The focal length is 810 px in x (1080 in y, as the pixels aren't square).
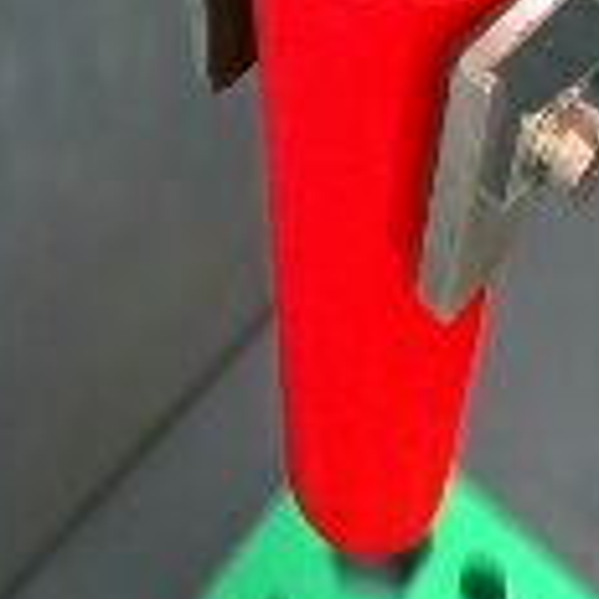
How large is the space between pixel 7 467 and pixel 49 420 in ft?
0.090

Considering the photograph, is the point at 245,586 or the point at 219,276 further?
the point at 219,276

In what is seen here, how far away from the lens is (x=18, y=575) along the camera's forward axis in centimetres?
41.8

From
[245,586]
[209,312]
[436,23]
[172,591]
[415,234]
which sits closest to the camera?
[436,23]

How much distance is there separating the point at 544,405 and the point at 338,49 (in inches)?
14.82

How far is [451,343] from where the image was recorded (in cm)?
18.8

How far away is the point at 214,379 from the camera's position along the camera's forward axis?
0.484m

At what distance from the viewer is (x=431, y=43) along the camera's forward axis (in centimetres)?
13.6

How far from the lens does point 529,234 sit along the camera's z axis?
0.547m

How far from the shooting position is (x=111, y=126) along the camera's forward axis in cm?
44.6

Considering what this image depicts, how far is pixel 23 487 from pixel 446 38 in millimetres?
346

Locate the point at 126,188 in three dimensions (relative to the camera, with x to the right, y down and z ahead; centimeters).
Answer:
(-9.7, -4.6, 45.1)

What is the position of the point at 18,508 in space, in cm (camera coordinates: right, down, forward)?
(-14.6, 8.2, 41.7)

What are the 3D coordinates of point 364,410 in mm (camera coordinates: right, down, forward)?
(15, 20, 194)

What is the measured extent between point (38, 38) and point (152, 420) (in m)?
0.168

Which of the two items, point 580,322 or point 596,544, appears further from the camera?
point 580,322

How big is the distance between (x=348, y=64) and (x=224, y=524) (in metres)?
0.327

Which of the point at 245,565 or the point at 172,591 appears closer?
the point at 245,565

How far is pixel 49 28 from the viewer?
0.428m

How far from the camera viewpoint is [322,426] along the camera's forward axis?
205 mm

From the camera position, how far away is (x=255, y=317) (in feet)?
1.637

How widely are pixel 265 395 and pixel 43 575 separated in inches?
5.69

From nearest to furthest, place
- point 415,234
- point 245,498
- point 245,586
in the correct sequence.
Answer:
point 415,234 < point 245,586 < point 245,498
